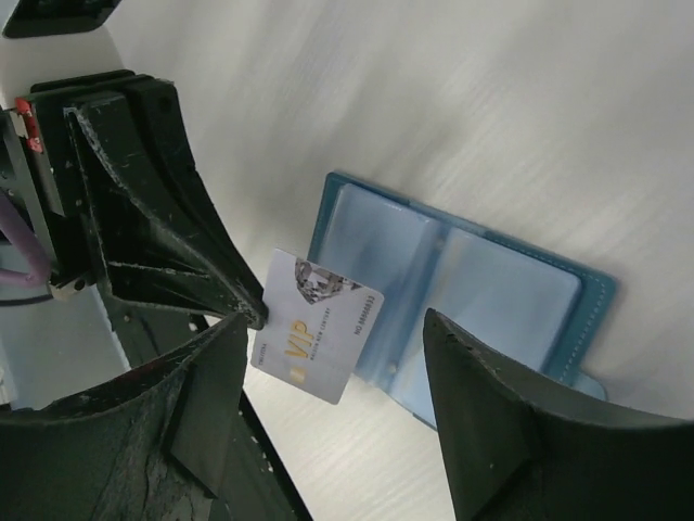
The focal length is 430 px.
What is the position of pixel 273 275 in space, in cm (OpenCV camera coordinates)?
(-3.4, 0.5, 19.9)

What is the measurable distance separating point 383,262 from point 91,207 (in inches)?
5.45

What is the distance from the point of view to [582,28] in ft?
0.554

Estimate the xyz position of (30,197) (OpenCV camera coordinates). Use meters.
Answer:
(-0.134, -0.029, 0.179)

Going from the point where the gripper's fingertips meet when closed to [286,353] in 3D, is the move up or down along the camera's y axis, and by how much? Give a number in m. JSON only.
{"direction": "down", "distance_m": 0.024}

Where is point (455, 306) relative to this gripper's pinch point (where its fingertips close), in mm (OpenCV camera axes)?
(55, 0, 50)

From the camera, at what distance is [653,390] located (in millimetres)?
160

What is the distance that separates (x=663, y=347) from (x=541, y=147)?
0.092 m

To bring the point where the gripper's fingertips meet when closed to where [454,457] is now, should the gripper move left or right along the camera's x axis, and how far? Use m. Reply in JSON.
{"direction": "right", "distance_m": 0.032}

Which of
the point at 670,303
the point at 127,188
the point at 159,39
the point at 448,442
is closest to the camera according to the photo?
the point at 448,442

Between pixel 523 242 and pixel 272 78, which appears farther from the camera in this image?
pixel 272 78

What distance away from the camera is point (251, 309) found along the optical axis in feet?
0.672

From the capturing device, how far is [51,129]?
162 millimetres

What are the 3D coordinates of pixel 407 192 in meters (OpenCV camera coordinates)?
(0.032, -0.037, 0.222)

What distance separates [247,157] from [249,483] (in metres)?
0.238

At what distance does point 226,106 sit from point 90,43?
0.134 meters

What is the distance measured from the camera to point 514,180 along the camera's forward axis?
7.40 inches

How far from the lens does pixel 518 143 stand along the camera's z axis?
186mm

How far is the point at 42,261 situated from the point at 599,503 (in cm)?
22.9

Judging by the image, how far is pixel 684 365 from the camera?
0.153 metres

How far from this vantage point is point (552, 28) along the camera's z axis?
17.6 cm

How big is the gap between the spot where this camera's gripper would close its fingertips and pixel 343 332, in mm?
48

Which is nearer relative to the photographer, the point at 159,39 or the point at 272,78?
the point at 272,78

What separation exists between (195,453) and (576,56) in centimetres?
19.5

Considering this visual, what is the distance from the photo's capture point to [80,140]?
0.553 ft

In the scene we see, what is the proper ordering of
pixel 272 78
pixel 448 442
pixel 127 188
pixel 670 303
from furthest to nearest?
pixel 272 78, pixel 127 188, pixel 670 303, pixel 448 442

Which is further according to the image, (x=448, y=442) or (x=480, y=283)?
(x=480, y=283)
